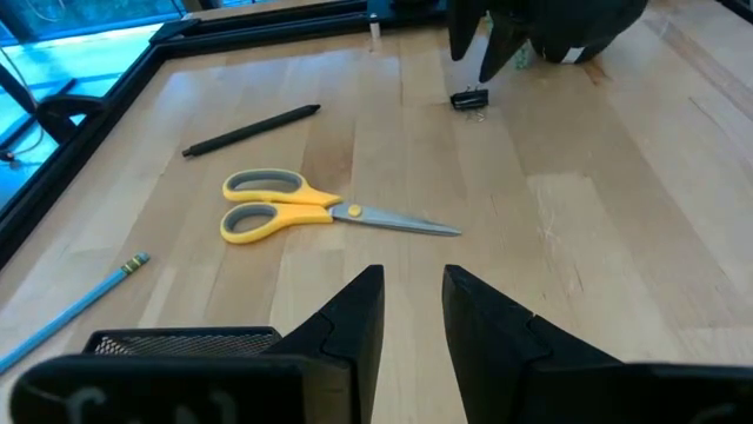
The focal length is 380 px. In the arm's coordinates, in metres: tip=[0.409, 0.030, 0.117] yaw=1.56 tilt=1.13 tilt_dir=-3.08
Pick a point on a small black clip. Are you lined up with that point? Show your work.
Small black clip: pixel (466, 100)
Going straight down, the gripper lands at: (433, 417)
Gap right in the image ≈ 0.058 m
Gap up in the image ≈ 0.270 m
Image right, in the arm's axes = (cos(yaw), sin(yaw)) = (cos(1.56), sin(1.56)) = (0.011, 1.000)
Image up, in the arm's axes = (-sin(yaw), cos(yaw)) = (-1.000, 0.011)
Move = gap right × image right + gap up × image up = 0.058 × (0.011, 1.000) + 0.270 × (-1.000, 0.011) = (-0.269, 0.061) m
Goal = tip + move = (0.409, 0.030) + (-0.269, 0.061) = (0.140, 0.091) m
Length of the move = √((-0.269)² + 0.061²) = 0.276 m
Lined up (within 0.02 m)? 0.276 ≥ 0.02, so no
